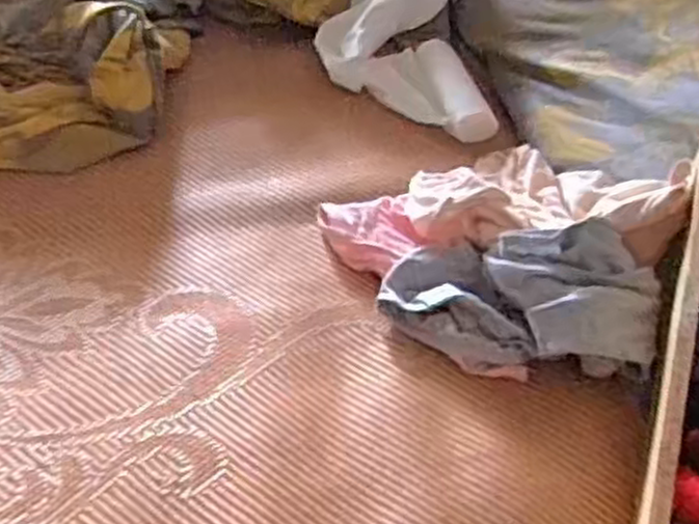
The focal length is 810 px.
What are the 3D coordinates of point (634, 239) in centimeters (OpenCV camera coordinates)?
(22.2, -1.9, 65.3)

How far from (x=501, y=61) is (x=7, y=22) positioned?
51.1 centimetres

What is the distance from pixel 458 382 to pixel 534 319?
0.07m

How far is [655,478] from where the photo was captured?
52.5cm

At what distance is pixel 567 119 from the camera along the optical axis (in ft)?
2.63

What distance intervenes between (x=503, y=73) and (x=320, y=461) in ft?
1.65

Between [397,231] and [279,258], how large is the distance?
4.17 inches

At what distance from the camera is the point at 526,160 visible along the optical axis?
0.77 m

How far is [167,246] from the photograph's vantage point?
2.264 feet

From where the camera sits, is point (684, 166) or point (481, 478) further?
point (684, 166)

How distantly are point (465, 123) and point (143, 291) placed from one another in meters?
0.36

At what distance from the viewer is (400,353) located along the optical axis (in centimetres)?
64.4

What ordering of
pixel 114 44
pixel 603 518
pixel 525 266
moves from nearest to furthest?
1. pixel 603 518
2. pixel 525 266
3. pixel 114 44

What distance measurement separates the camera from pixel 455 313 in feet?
2.12

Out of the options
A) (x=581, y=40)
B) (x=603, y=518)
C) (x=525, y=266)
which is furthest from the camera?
(x=581, y=40)

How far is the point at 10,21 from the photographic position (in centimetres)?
74.8

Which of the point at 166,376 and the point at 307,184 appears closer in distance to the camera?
the point at 166,376

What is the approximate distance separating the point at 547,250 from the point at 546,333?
67 millimetres

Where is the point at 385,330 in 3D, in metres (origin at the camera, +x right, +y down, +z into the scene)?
(0.028, 0.054, 0.658)

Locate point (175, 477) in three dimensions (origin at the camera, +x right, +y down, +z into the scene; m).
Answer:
(-0.117, 0.143, 0.549)

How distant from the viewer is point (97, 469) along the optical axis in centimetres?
54.8

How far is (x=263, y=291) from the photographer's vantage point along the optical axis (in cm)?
67.6
